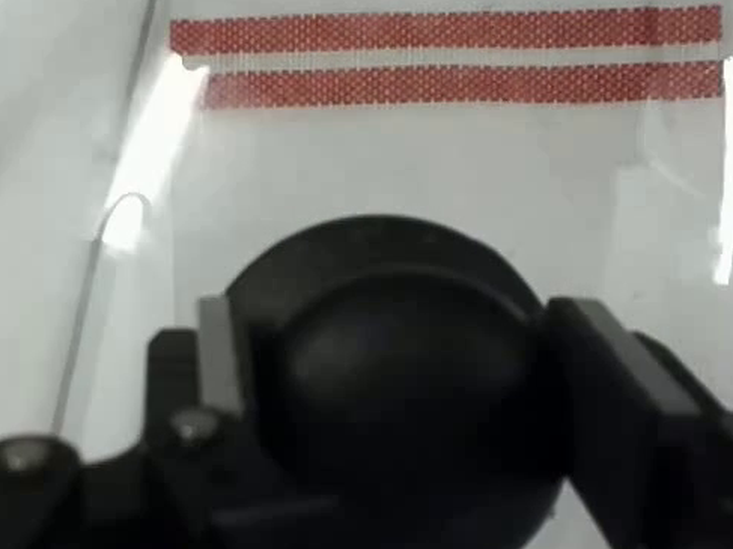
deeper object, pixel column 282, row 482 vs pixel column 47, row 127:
pixel column 47, row 127
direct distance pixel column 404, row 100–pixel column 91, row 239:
90 mm
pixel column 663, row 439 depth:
139 mm
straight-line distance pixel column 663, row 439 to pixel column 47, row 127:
195 mm
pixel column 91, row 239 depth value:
283 mm
